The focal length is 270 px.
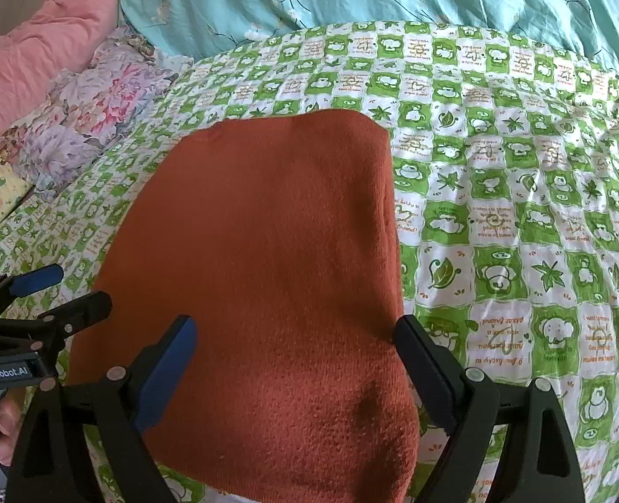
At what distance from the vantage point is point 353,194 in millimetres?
164

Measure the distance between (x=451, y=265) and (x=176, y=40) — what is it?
0.660m

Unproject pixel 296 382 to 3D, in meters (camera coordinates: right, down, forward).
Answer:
(-0.005, 0.060, 0.115)

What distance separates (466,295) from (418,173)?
0.404 feet

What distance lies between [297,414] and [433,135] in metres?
0.275

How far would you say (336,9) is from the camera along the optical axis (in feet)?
1.009

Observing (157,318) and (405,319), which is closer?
(405,319)

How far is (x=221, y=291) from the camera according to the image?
14.4 centimetres

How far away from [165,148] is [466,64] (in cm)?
45.3

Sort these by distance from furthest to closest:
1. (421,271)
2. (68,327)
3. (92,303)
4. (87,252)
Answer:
(87,252) → (421,271) → (92,303) → (68,327)

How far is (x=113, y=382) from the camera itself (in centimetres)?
5.8

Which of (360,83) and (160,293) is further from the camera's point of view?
(360,83)

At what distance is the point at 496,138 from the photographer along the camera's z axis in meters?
0.219

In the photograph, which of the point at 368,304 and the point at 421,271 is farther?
the point at 421,271

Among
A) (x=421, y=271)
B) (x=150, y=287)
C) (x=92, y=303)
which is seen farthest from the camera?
(x=421, y=271)

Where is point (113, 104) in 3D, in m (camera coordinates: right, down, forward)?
(-0.391, -0.295, 0.384)

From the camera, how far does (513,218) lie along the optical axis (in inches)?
6.67

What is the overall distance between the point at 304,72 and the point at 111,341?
1.250 ft

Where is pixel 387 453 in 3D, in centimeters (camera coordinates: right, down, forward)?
(3.5, 8.7, 9.0)

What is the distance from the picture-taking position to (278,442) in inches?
4.09

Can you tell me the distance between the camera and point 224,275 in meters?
0.150

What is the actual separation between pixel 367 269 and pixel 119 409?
121 millimetres

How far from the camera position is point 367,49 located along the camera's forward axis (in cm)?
30.9
